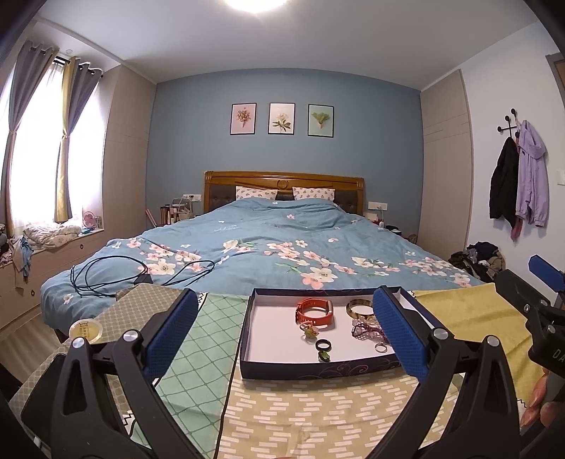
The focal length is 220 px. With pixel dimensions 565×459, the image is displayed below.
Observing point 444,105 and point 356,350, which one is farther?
point 444,105

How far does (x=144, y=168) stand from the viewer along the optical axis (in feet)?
7.87

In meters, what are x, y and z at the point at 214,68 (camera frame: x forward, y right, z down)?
(2.106, -0.887, -2.009)

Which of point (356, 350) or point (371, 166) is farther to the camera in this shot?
point (371, 166)

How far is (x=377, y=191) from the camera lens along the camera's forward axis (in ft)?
7.93

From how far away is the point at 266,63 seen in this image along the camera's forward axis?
2.07 m

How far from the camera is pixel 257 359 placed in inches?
9.45

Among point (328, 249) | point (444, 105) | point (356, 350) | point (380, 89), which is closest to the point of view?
point (356, 350)

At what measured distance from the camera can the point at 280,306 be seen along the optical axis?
378 mm

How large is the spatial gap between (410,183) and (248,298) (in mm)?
2668

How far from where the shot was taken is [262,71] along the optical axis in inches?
86.42

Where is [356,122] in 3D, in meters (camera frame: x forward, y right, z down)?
(2.276, 0.850, -1.250)

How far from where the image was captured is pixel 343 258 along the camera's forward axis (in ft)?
3.18

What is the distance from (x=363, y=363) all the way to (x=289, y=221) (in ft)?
4.73

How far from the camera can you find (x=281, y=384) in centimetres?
20.2

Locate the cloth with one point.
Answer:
(317, 417)

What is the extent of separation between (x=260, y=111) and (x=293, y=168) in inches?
31.69

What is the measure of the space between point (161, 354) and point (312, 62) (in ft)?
9.25
